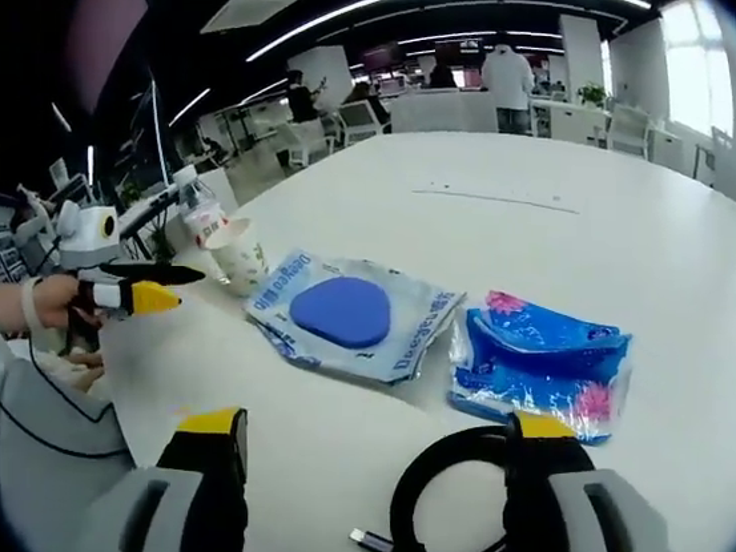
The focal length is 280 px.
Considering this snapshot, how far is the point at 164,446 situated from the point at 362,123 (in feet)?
10.357

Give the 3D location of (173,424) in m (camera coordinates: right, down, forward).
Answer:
(-0.189, 0.140, 0.194)

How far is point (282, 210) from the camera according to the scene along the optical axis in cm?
55.7

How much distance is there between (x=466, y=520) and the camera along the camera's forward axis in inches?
4.21

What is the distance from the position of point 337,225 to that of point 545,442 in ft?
1.333

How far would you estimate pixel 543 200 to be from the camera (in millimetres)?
379

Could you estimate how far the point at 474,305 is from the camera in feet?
0.799

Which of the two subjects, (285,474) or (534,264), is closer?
(285,474)

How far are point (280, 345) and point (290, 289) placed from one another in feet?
0.259

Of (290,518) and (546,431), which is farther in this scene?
(290,518)

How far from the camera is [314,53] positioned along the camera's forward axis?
12.774ft

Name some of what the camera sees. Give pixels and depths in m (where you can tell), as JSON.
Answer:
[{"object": "blue tissue pack", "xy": [541, 366], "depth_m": 0.160}, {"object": "coiled black cable", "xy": [446, 526]}]

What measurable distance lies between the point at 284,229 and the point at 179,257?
285mm

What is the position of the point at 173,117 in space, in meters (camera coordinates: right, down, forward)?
(-3.643, -3.033, 3.694)

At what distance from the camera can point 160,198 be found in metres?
0.427

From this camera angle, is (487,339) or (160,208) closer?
(487,339)

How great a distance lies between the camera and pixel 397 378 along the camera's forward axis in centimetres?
18.3

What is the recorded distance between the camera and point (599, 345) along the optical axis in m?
0.136
